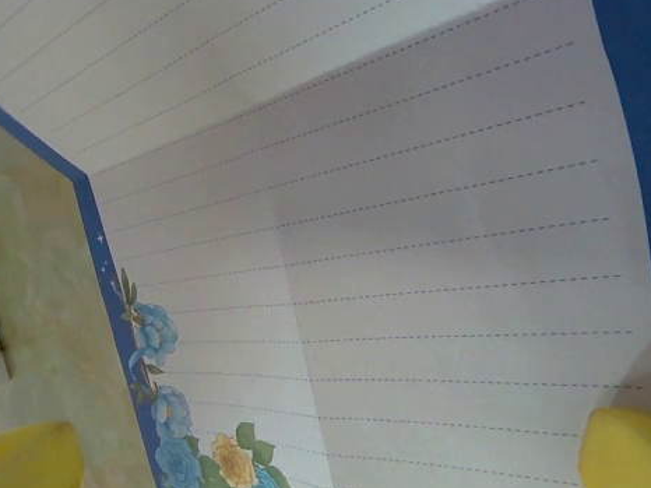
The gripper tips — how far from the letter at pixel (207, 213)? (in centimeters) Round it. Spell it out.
Seven centimetres
